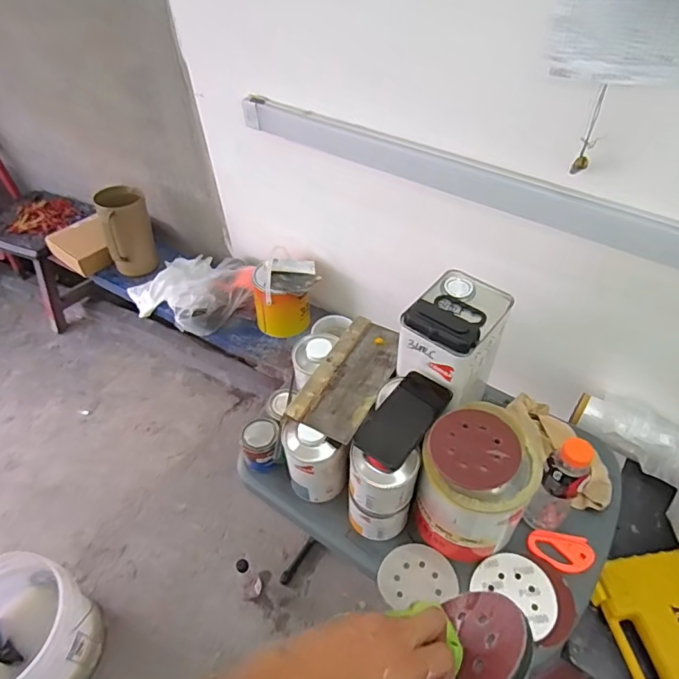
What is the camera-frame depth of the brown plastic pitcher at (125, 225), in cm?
160.6
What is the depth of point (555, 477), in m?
0.742
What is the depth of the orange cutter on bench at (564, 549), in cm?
80.5
